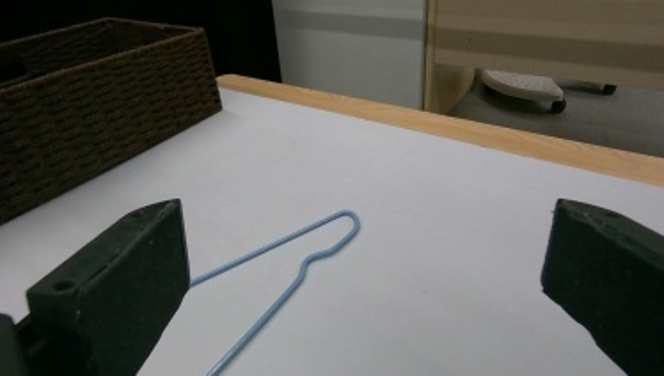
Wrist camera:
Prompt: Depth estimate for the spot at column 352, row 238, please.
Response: 13.2 inches.

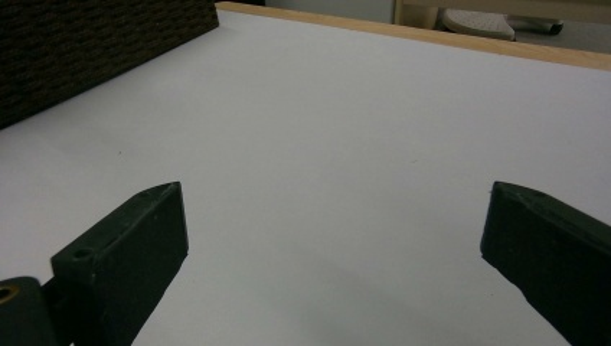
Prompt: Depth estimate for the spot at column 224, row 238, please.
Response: 8.4 inches.

